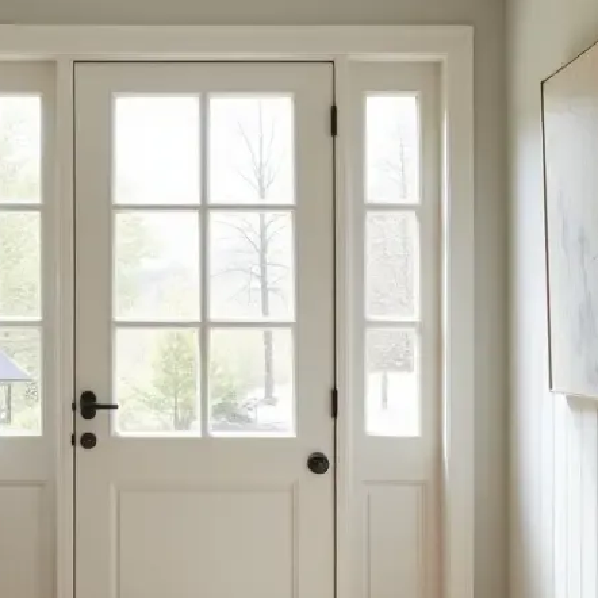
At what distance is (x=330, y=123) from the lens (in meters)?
4.51

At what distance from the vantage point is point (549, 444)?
3910 millimetres

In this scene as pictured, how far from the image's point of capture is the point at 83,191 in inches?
175

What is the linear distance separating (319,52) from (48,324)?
1228 millimetres

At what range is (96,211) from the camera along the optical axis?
4441 millimetres

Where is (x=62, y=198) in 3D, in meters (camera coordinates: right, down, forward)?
(-0.76, -0.32, 4.42)

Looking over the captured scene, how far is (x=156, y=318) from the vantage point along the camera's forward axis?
14.5 ft

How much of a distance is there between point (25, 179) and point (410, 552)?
1746 mm

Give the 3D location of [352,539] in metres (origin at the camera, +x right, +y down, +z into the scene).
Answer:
(0.17, 0.77, 4.43)

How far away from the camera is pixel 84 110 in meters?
4.46

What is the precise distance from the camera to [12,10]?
14.4 ft

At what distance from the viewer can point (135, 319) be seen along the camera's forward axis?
174 inches

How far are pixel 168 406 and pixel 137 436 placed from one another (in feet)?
0.46

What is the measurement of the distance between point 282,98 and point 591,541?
182 cm

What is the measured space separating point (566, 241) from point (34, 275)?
5.78 feet

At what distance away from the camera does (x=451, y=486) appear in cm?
441

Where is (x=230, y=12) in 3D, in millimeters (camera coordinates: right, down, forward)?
(-220, -904, 4456)

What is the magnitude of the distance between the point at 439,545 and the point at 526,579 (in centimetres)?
37
